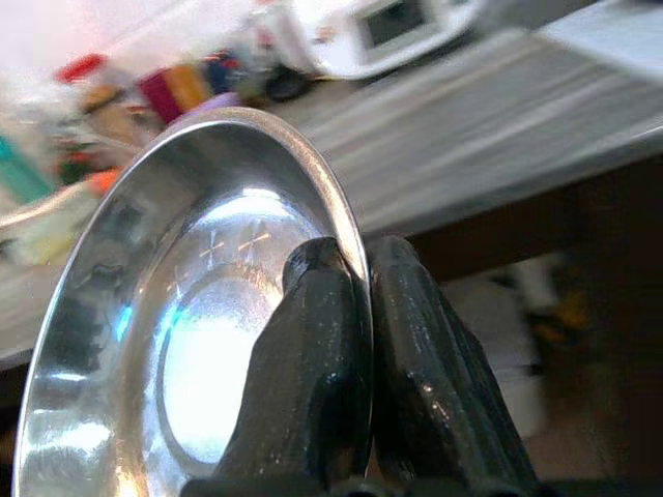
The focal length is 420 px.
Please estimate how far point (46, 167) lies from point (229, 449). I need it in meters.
0.984 m

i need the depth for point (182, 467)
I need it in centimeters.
15.2 cm

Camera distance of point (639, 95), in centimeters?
27.2 cm

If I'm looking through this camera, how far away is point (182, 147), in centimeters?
15.0 cm

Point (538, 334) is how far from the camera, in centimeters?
85.8 cm

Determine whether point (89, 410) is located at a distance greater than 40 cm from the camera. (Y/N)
N

